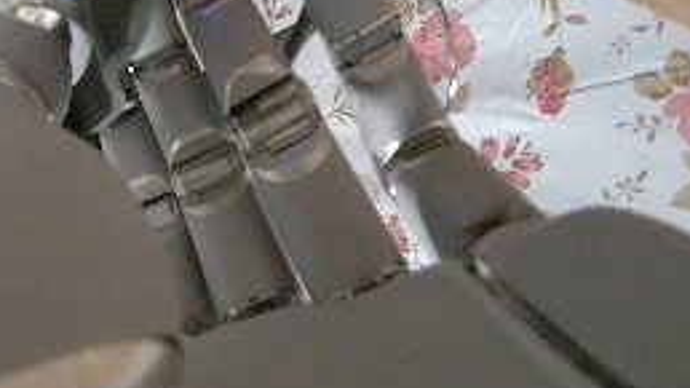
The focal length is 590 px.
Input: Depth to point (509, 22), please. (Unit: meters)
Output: approximately 0.585 m
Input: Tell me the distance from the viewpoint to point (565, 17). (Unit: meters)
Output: approximately 0.559 m
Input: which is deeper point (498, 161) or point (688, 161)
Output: point (498, 161)
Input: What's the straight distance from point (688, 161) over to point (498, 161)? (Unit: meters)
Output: approximately 0.130 m
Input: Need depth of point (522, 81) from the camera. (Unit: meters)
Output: approximately 0.590 m
